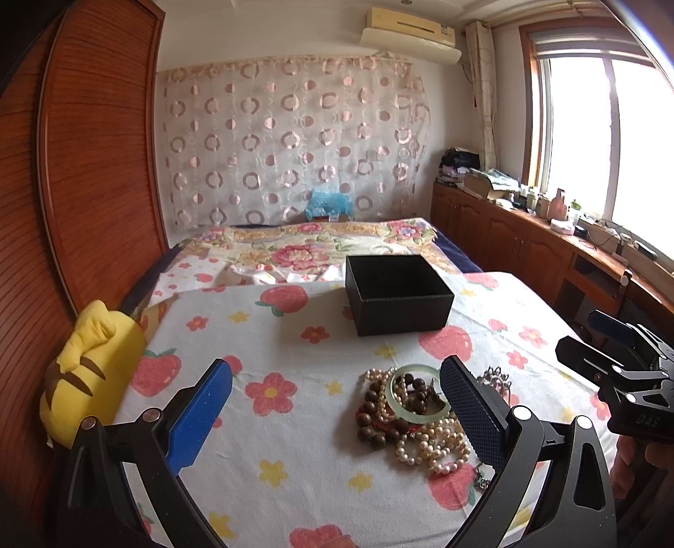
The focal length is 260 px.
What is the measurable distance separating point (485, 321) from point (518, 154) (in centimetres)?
200.0

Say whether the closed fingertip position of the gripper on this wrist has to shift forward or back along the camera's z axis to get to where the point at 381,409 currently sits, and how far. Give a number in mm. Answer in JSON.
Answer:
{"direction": "forward", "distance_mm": 97}

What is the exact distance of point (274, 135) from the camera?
1754 millimetres

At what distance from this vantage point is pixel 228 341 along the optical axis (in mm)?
314

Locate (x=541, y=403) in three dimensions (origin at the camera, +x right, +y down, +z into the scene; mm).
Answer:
(246, 140, 214)

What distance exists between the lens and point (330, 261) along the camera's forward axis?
3.759 feet

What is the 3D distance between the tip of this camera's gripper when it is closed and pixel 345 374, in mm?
159

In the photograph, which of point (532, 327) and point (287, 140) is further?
point (287, 140)

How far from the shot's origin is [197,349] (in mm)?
297

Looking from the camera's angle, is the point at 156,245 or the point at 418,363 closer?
the point at 418,363

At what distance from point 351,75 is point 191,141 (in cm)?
140.3

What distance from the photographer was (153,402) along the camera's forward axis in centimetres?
21.6

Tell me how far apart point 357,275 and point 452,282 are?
189 mm

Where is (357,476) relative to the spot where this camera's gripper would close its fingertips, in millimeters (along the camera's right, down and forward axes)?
(18, 124, 45)

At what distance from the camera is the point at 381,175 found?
205.0 centimetres

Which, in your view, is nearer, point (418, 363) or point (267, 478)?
point (267, 478)

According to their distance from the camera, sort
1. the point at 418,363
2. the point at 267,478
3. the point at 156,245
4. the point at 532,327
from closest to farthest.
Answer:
the point at 267,478, the point at 418,363, the point at 532,327, the point at 156,245

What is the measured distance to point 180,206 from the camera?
1871 millimetres

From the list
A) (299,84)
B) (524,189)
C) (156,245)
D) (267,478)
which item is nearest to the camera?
(267,478)

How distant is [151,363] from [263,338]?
16.0cm

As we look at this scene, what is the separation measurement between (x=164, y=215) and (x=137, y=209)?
4.030 feet

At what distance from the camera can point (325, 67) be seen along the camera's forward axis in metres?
1.51

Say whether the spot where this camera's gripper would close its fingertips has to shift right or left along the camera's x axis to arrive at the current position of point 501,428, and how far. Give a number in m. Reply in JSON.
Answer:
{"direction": "right", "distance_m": 0.049}

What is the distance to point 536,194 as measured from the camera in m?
1.36

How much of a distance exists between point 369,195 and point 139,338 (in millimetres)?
2030

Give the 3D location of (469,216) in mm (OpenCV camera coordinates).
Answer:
(1017, -542, 1747)

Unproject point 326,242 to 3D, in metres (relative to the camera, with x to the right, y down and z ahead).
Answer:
(-0.054, -0.231, 1.328)
